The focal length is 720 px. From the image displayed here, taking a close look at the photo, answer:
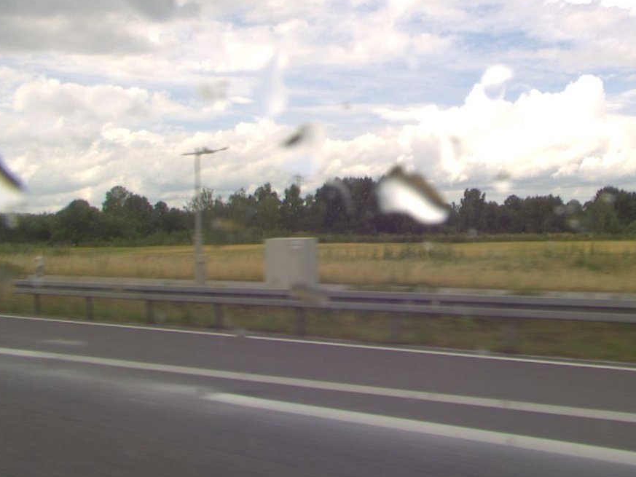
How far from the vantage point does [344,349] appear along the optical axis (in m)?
10.6

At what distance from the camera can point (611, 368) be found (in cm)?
853

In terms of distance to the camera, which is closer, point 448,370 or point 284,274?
point 448,370

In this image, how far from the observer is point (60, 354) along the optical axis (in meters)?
10.7

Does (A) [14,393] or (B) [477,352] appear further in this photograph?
(B) [477,352]

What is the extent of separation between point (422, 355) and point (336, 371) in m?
1.73

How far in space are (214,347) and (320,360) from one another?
87.5 inches

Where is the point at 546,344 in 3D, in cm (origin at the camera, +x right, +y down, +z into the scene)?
(386, 172, 1173)

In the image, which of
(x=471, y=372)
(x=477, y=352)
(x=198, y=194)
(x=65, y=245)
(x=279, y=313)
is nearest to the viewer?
(x=471, y=372)

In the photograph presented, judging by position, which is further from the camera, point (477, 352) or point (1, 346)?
point (1, 346)

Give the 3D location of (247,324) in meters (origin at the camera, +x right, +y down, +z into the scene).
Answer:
(-1.36, 1.62, 14.29)

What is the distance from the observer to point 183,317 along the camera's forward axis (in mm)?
15275

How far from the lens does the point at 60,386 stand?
26.7ft

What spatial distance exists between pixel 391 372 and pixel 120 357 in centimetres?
400

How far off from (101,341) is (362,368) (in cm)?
497

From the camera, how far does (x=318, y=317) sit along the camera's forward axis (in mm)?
15347

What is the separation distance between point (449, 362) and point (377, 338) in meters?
2.35

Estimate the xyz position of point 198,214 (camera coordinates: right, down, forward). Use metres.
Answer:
(-3.20, -0.64, 19.93)

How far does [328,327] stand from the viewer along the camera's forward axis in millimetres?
14679

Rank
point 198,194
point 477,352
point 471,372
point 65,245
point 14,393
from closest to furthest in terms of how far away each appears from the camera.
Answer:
point 14,393, point 471,372, point 477,352, point 198,194, point 65,245

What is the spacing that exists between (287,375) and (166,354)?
2.64 m

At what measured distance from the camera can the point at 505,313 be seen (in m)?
10.2

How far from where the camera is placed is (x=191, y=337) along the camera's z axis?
12.6 metres
